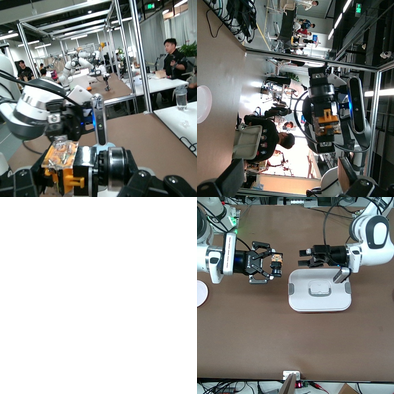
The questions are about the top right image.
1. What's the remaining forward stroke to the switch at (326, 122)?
4.9cm
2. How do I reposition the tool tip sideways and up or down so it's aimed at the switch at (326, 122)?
right by 4.3cm / up by 2.9cm
